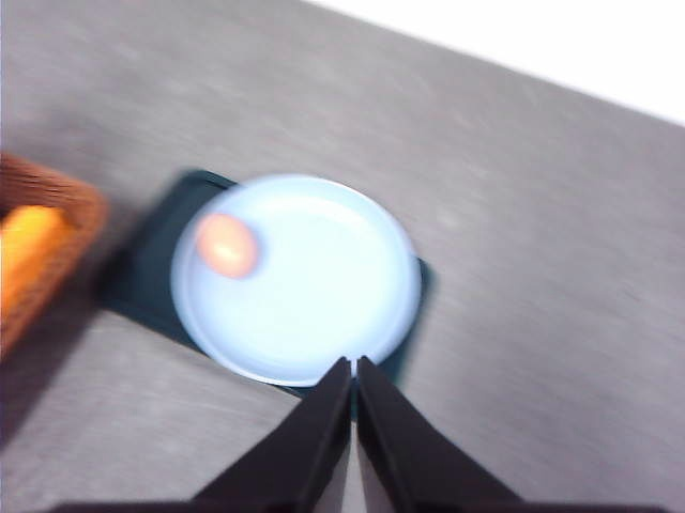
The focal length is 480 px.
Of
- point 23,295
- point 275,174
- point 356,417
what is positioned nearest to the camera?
point 356,417

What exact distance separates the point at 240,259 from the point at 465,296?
0.684 ft

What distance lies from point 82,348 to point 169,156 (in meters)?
0.208

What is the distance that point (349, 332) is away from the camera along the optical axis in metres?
0.409

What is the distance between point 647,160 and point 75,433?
0.645 m

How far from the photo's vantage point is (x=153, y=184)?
1.552ft

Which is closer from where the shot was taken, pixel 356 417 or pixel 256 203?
pixel 356 417

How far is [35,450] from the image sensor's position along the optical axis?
343 millimetres

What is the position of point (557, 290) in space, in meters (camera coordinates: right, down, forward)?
(0.199, 0.034, 0.470)

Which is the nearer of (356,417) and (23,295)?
(356,417)

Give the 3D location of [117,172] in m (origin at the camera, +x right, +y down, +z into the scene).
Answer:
(-0.229, -0.081, 0.475)

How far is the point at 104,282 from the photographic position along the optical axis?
41.2cm

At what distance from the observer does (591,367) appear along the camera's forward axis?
1.419 ft

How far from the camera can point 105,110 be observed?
1.689 ft

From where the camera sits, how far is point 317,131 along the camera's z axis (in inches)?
21.16

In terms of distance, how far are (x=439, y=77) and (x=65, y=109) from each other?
1.403 ft

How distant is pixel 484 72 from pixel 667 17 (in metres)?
0.202

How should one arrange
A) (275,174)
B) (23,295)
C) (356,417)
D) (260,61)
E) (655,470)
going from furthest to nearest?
(260,61) → (275,174) → (655,470) → (23,295) → (356,417)

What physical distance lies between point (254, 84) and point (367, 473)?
0.537 m

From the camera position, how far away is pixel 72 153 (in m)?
0.481

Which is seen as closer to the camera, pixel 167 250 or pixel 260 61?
pixel 167 250

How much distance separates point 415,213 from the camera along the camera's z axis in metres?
0.497

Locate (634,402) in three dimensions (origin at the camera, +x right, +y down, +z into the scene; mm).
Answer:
(244, 127, 420)
